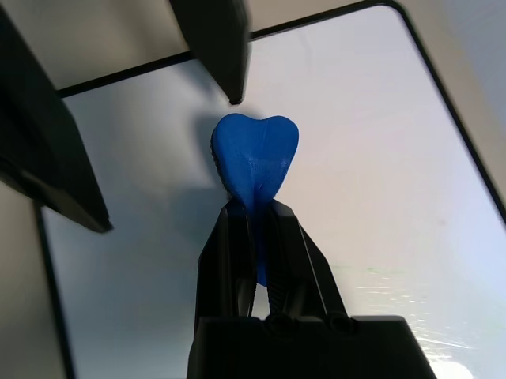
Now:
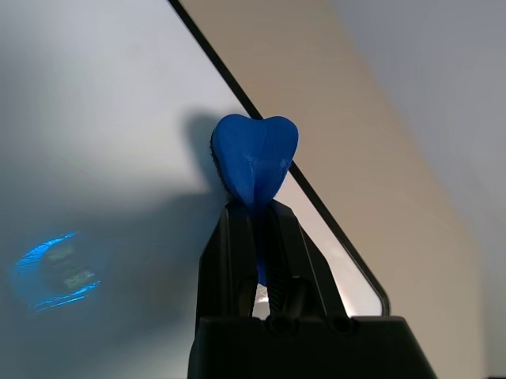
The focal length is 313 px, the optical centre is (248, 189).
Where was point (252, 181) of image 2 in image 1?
moved
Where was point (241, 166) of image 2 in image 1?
moved
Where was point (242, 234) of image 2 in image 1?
on the gripper
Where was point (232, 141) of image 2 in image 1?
moved
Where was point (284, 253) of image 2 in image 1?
on the gripper
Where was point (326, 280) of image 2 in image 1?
on the gripper
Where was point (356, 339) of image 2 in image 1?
on the gripper
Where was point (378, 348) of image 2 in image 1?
on the gripper
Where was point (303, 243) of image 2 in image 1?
on the gripper
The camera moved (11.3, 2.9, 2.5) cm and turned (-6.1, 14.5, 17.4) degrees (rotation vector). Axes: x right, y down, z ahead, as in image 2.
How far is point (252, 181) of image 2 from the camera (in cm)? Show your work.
In image 1: it moved, so can't triangulate
Depth by eye: about 12.8 cm
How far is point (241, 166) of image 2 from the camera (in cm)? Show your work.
In image 1: it moved, so can't triangulate
Depth by eye: about 12.9 cm
